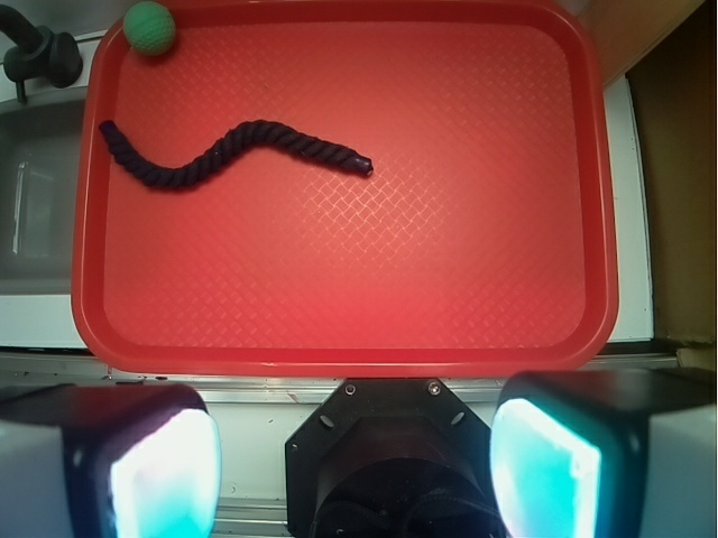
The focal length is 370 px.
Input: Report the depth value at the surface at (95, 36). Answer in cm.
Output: It's 31.1 centimeters away.
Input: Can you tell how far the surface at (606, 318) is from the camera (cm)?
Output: That's 26.2 centimeters.
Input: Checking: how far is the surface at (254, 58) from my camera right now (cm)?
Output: The camera is 29.4 centimeters from the surface at (254, 58).
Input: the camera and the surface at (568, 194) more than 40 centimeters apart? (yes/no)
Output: No.
